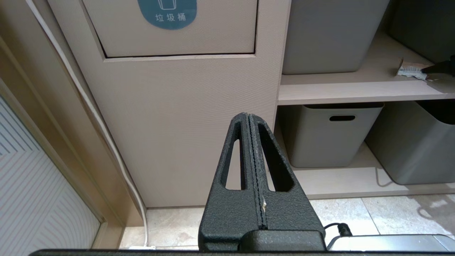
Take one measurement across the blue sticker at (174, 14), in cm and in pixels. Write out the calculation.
True span ≈ 9.5 cm
Endpoints: (143, 14), (196, 14)
Span in the image = 196 − 143 = 53 px
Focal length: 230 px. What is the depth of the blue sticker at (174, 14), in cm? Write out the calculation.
Distance = focal length × true span / span in the image = 230 × 9.5 / 53 = 41.2 cm
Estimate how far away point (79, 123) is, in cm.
51.7
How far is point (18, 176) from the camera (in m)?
0.427
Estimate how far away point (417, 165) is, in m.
0.774
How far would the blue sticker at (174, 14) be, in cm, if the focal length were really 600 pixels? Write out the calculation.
Distance = focal length × true span / span in the image = 600 × 9.5 / 53 = 107.5 cm
